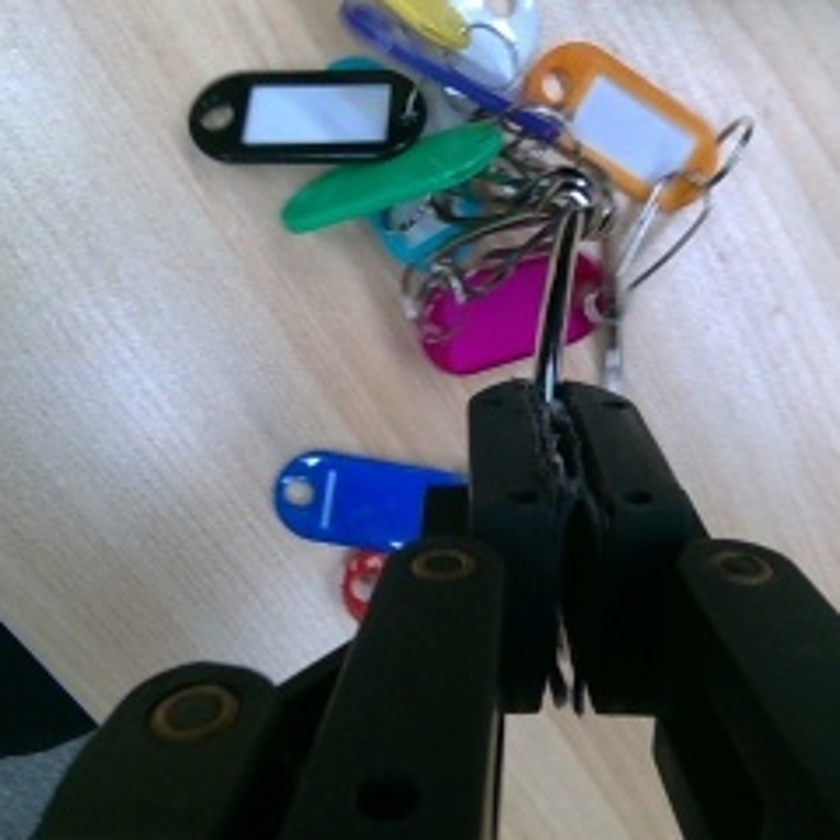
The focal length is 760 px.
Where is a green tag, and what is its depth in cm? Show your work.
Pixel: (362, 187)
Edge pixels: (282, 216), (503, 140)
Size in the image = √((503 - 282)² + (216 - 140)²) = 234 px
Physical size ≈ 4.9 cm
Distance from the camera = focal length × physical size / size in the image = 760 × 4.9 / 234 = 15.9 cm
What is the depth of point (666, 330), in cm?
18.6
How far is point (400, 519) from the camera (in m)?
0.18
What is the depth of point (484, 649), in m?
0.06
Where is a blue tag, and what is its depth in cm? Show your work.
Pixel: (344, 498)
Edge pixels: (358, 547), (373, 461)
Size in the image = √((373 - 358)² + (547 - 461)²) = 87 px
Physical size ≈ 2.1 cm
Distance from the camera = focal length × physical size / size in the image = 760 × 2.1 / 87 = 18.3 cm
